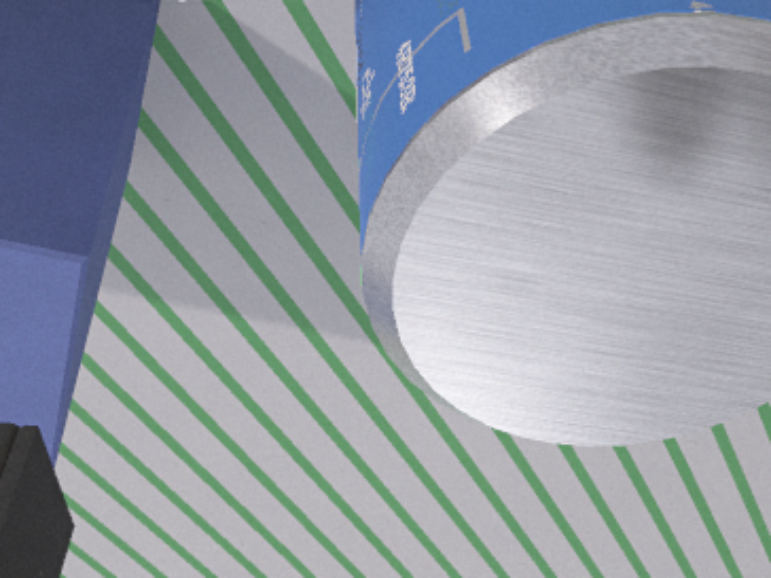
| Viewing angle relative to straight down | 43° |
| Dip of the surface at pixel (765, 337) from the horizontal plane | 0° |
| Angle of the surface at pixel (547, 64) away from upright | 45° |
